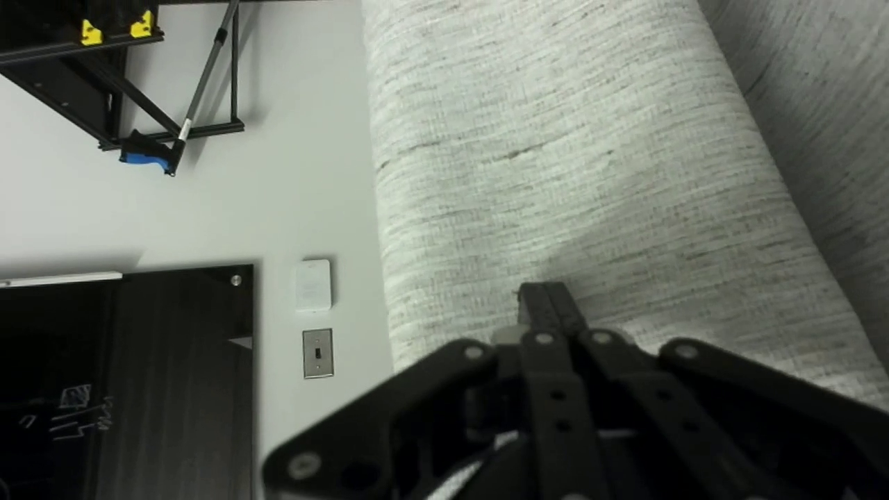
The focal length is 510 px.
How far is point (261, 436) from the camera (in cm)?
117.5
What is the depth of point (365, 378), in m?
1.232
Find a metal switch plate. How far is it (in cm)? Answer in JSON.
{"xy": [316, 337], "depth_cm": 125.2}
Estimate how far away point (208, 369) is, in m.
1.209
